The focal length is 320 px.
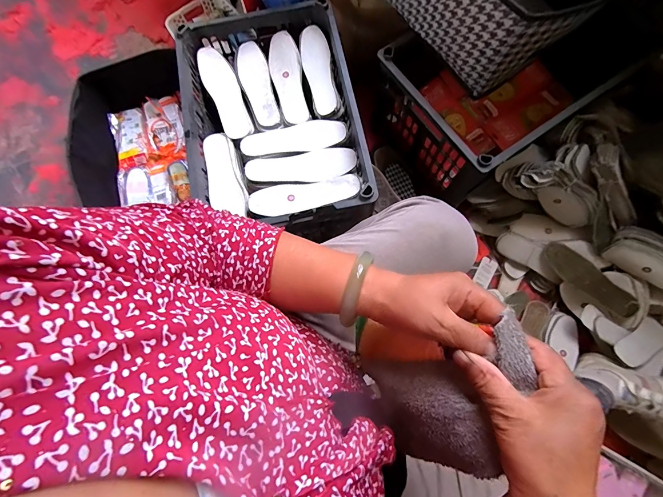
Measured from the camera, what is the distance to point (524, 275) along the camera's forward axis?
0.814 metres

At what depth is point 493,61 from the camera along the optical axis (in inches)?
22.00

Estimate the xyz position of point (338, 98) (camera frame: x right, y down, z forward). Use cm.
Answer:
(1.4, -32.7, 70.1)

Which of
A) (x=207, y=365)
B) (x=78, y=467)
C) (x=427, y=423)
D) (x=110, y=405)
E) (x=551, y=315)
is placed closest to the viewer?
(x=78, y=467)

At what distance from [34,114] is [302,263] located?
129.9cm

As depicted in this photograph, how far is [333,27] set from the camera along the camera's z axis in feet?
2.237

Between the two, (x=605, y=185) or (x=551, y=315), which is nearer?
(x=605, y=185)

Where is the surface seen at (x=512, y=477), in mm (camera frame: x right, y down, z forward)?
(119, 151, 211)

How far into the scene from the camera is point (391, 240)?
409mm

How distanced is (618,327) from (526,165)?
0.422 m

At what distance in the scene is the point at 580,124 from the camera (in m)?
0.698

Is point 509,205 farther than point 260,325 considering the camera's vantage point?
Yes

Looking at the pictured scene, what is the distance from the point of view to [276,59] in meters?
0.745

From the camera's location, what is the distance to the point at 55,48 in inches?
42.72

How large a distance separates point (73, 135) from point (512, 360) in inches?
40.13

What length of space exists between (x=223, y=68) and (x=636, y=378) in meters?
1.097

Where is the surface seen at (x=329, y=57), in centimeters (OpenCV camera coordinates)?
(-0.5, -43.1, 72.5)

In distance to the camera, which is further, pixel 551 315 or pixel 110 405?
pixel 551 315

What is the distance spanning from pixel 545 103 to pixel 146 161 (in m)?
1.068

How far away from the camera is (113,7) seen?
1113 millimetres

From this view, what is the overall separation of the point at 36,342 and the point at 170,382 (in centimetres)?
6.1

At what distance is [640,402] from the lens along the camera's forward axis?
0.627 metres

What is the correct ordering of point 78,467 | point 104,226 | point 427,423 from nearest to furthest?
point 78,467, point 104,226, point 427,423
